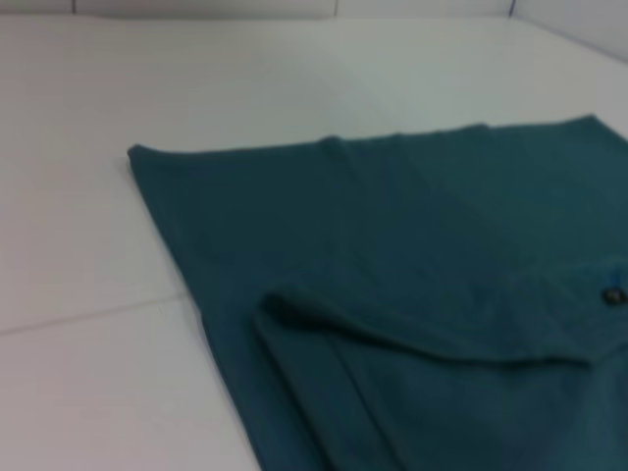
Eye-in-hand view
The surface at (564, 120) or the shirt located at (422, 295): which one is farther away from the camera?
The surface at (564, 120)
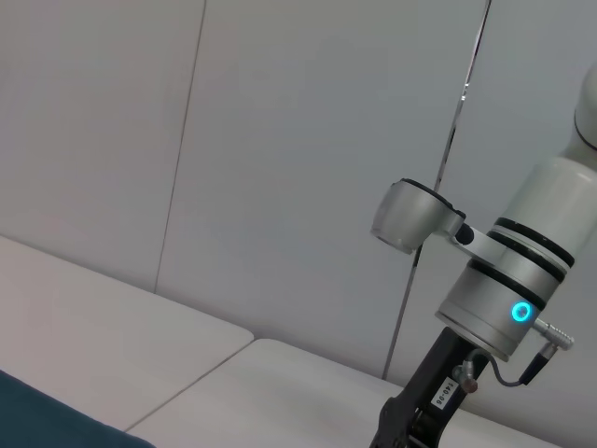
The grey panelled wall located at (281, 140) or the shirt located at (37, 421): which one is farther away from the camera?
The grey panelled wall
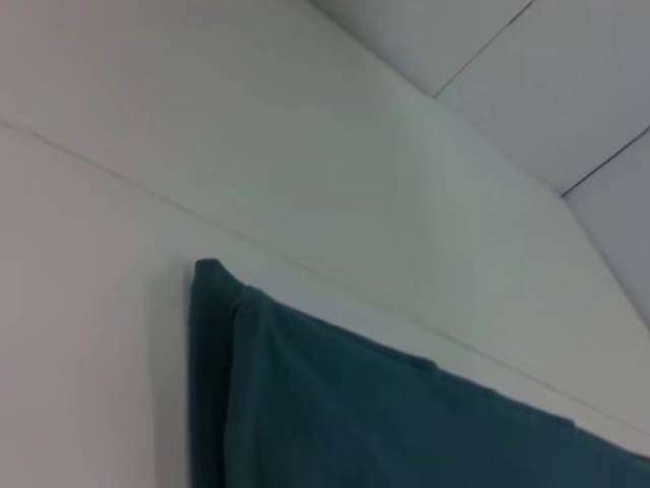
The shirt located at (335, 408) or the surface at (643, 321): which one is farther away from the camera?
The surface at (643, 321)
